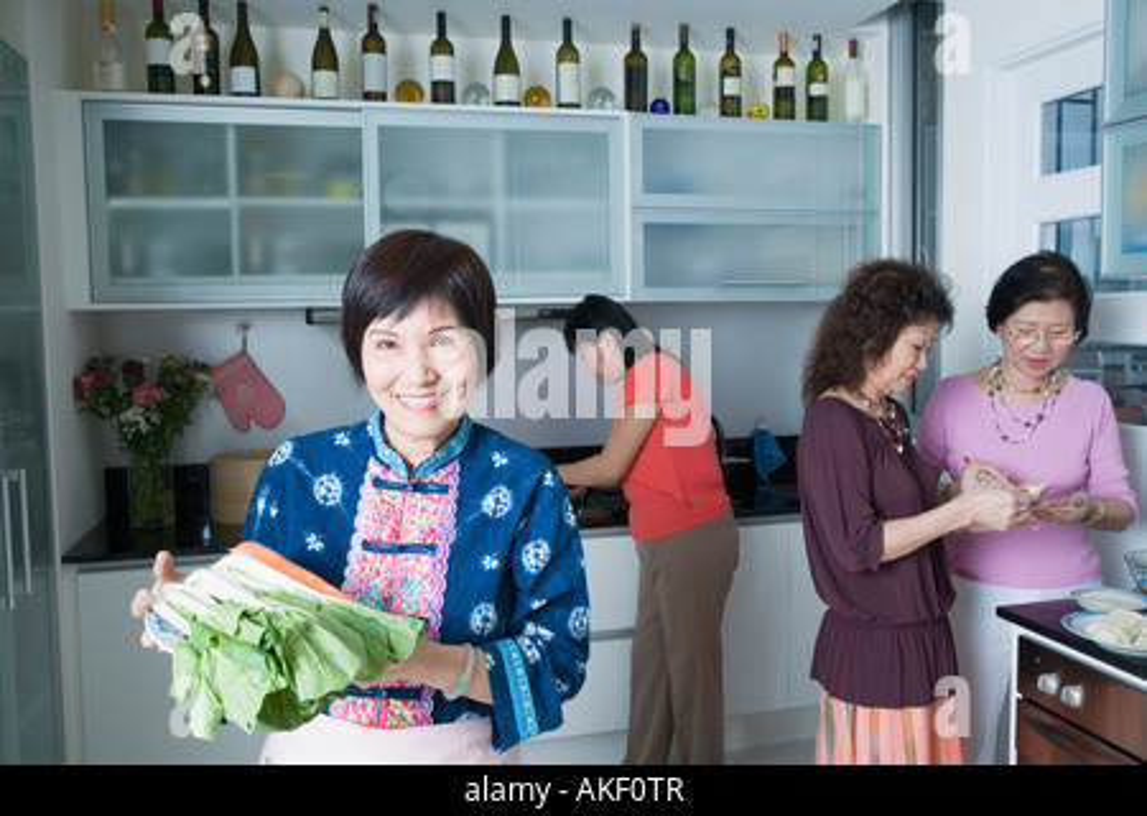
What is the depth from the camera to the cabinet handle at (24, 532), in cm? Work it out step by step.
Opposite edges: (21, 468), (29, 595)
Real span across the line of sight ≈ 27.9 cm
Span in the image = √((29 − 21)² + (595 − 468)²) = 127 px
Focal length ≈ 910 px
Depth = focal length × real span ÷ span in the image = 910 × 27.9 ÷ 127 = 199.9 cm
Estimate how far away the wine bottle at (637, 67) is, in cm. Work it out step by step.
Opposite edges: (636, 22), (636, 112)
Real span across the line of sight ≈ 29.4 cm
Span in the image = 112 − 22 = 90 px
Depth = focal length × real span ÷ span in the image = 910 × 29.4 ÷ 90 = 297.3 cm
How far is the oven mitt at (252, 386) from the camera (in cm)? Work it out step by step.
Opposite edges: (227, 358), (272, 429)
Real span across the line of sight ≈ 27.4 cm
Span in the image = √((272 − 227)² + (429 − 358)²) = 84 px
Depth = focal length × real span ÷ span in the image = 910 × 27.4 ÷ 84 = 296.8 cm
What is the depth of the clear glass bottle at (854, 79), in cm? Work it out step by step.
Opposite edges: (856, 37), (855, 123)
Real span across the line of sight ≈ 29.4 cm
Span in the image = √((856 − 855)² + (123 − 37)²) = 86 px
Depth = focal length × real span ÷ span in the image = 910 × 29.4 ÷ 86 = 311.1 cm
